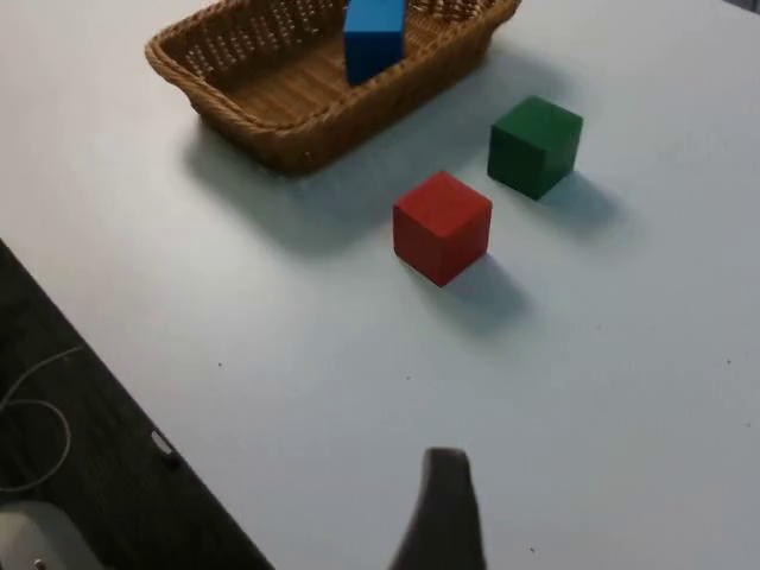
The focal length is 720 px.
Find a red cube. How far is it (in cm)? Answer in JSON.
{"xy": [442, 219], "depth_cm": 48.1}
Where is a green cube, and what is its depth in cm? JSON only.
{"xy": [537, 137], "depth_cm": 53.0}
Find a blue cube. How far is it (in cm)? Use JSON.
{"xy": [373, 29], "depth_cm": 60.3}
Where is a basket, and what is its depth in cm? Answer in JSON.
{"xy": [257, 64], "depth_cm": 67.2}
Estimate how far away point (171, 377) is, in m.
0.469
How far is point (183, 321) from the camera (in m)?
0.498
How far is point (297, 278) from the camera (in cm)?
51.9
